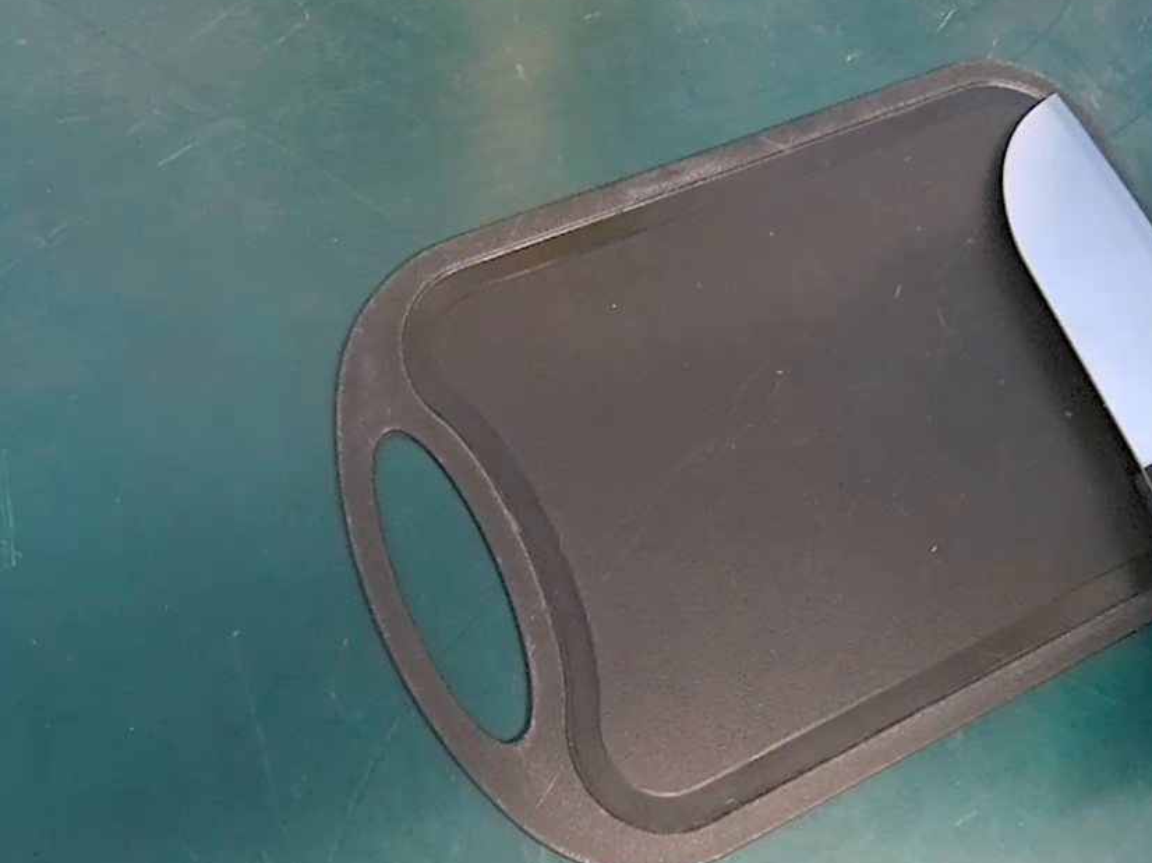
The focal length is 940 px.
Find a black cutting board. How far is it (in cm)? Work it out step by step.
Location: (748, 399)
Endpoints: (376, 620), (1084, 375)
Size in the image = sqrt((1084 - 376)**2 + (620 - 375)**2) = 749 px
Real size ~ 25.3 cm
Depth = focal length * real size / size in the image = 940 * 25.3 / 749 = 31.8 cm
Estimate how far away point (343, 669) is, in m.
0.272
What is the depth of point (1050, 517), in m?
0.313
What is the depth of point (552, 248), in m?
0.316
